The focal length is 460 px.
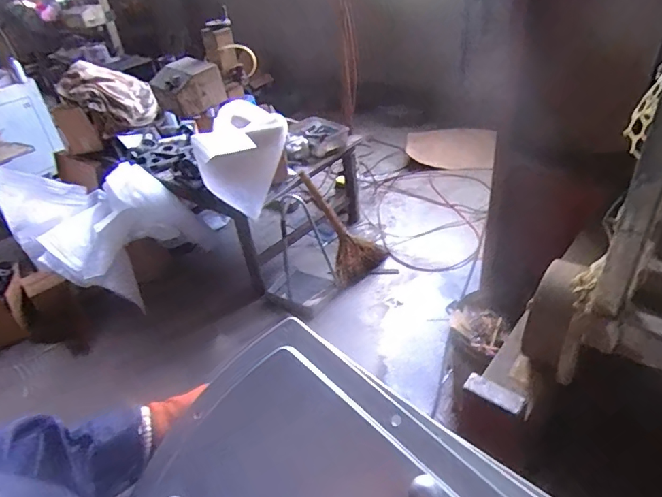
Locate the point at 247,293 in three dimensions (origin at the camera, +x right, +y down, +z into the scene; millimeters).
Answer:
(-371, 202, 2051)

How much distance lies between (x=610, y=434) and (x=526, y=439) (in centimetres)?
19.8

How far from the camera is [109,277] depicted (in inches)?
78.91

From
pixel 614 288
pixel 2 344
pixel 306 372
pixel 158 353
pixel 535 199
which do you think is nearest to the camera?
pixel 306 372

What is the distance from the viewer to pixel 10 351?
205.4 centimetres

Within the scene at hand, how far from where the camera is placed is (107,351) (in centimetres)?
202.8

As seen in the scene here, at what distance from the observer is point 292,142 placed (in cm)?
195.4

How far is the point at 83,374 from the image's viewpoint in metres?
2.038

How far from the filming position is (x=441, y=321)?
1.883m

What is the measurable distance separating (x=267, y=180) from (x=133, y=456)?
134.5 cm

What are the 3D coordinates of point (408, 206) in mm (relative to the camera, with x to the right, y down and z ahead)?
(423, -229, 2535)

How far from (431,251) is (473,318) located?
2.780ft

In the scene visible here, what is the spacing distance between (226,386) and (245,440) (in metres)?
0.055

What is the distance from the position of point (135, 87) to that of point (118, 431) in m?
2.368

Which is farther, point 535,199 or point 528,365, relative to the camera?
point 535,199

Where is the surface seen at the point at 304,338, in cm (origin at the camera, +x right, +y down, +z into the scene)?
(-2.7, 9.1, 47.0)

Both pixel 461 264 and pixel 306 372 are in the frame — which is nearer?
pixel 306 372

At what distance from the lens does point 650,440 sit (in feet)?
3.734

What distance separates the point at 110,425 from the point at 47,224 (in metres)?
2.032

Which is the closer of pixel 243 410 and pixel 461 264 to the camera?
pixel 243 410

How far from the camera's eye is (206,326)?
2.005 m

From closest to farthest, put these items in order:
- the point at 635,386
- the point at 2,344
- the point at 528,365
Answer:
the point at 528,365 < the point at 635,386 < the point at 2,344

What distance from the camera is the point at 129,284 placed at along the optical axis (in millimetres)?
2112
